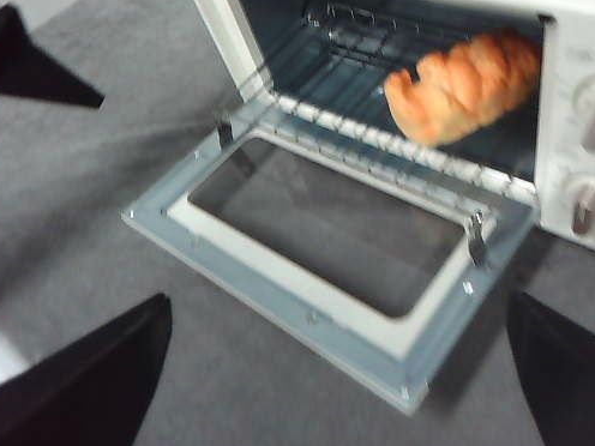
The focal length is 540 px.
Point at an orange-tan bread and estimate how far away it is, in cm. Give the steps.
Pixel: (487, 76)
Edges: (450, 51), (488, 123)
Apparent size = sqrt((488 - 450)^2 + (123 - 51)^2) = 81 px
Actual size: about 5.5 cm
Depth = focal length * actual size / apparent size = 540 * 5.5 / 81 = 36.7 cm
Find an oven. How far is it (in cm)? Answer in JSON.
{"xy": [367, 237], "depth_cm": 44.3}
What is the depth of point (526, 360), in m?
0.110
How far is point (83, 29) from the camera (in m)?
0.774
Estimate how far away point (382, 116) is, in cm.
46.5
